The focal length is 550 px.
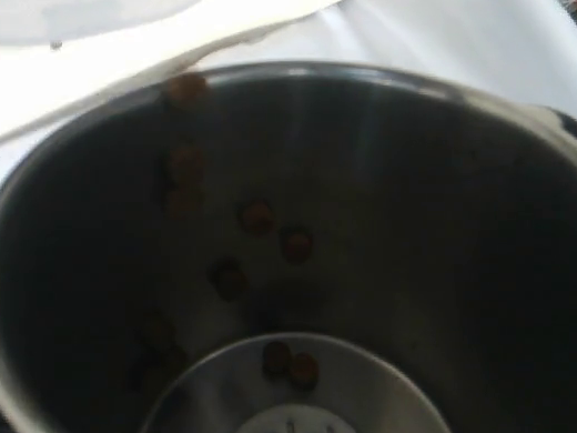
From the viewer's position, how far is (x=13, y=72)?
0.395 meters

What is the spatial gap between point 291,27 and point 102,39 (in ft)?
0.751

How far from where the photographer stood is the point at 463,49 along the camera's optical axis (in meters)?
0.635

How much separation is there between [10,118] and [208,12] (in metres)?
0.186

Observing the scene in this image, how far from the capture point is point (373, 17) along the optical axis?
0.615 metres

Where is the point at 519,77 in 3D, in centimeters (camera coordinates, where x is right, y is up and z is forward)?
(27.1, 16.4, 64.3)

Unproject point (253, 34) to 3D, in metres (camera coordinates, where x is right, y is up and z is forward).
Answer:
(-0.036, 0.185, 0.551)

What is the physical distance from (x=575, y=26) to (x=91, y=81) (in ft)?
1.921

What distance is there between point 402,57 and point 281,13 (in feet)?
0.502

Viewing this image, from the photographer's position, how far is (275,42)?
56.4cm

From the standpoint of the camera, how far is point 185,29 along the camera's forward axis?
46.8 cm

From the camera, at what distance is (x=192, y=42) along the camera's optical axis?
496mm

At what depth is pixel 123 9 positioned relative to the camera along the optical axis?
0.386 feet

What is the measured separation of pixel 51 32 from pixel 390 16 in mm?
572

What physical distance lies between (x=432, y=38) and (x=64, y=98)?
1.329 ft

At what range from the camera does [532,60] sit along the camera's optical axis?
65.5 centimetres

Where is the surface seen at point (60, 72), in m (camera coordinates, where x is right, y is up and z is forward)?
(-0.179, 0.113, 0.428)

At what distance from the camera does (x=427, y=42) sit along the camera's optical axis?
2.049 feet
